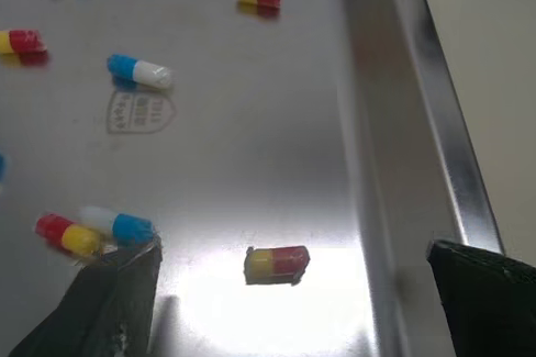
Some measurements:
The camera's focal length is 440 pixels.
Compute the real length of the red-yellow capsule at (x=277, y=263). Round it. Approx. 2 cm
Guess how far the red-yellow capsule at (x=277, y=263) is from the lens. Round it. Approx. 12 cm
